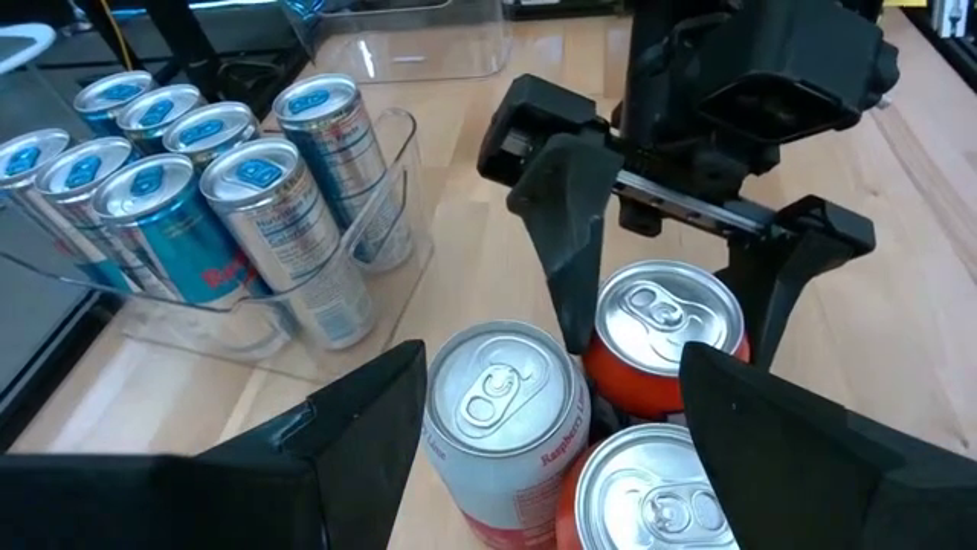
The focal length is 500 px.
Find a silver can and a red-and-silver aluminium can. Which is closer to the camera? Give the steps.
Silver can: pixel (260, 190), depth ≈ 24.2 cm
Red-and-silver aluminium can: pixel (666, 304), depth ≈ 18.7 cm
Compare the depths: 18.7 < 24.2
Closer to the camera: red-and-silver aluminium can
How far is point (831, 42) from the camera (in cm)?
16.0
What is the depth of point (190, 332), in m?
0.340
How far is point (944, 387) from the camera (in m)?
0.272
